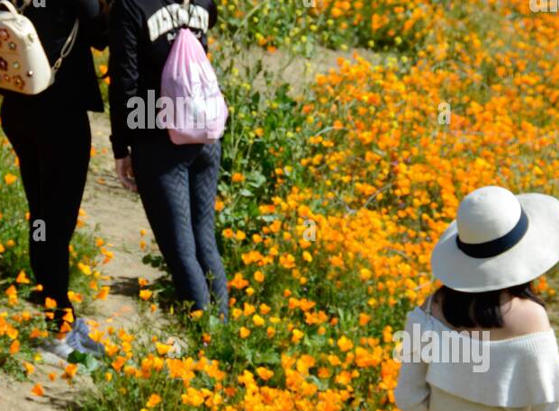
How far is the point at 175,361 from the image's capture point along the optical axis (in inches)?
163

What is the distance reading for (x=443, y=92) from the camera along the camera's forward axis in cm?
803

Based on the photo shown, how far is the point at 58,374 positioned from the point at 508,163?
354 centimetres

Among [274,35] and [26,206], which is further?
[274,35]

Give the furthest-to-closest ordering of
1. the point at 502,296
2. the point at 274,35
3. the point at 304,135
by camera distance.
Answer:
the point at 274,35 > the point at 304,135 > the point at 502,296

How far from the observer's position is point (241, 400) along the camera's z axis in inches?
171

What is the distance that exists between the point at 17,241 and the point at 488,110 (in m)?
3.69

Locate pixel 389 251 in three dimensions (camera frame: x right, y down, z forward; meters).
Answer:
(0.56, 0.23, 5.95)

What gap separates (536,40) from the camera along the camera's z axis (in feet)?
31.6

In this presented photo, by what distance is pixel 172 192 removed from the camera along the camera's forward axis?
460 cm

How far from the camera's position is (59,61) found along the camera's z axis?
4484 millimetres

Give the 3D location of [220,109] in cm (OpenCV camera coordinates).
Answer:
(-24, -39, 460)

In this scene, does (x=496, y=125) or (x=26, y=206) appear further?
(x=496, y=125)

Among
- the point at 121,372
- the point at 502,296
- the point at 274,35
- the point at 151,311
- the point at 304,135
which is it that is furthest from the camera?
the point at 274,35

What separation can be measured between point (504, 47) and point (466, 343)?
6297 millimetres

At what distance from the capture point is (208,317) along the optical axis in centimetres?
481

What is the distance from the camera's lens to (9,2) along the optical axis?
4.44 m

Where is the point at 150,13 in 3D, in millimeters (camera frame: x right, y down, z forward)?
(-507, -760, 4440)

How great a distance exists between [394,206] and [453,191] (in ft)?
1.13

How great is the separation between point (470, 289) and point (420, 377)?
344 millimetres

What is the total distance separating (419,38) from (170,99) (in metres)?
4.77

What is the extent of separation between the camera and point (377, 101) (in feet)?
23.0

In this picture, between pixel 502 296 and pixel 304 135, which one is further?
pixel 304 135
